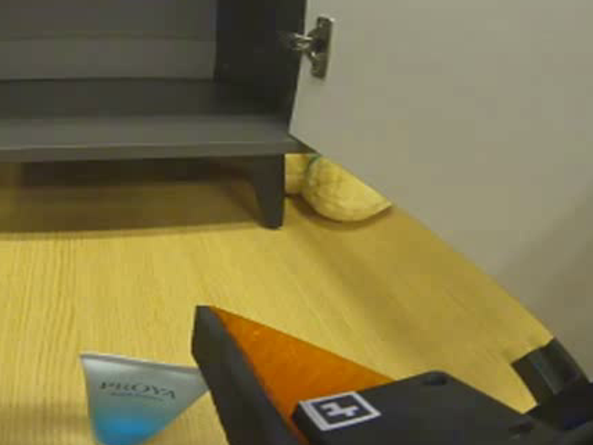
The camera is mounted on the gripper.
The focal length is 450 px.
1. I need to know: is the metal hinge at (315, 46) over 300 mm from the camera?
Yes
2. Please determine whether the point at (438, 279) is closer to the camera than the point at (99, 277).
No
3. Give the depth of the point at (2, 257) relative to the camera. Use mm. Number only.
369
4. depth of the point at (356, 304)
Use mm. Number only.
445
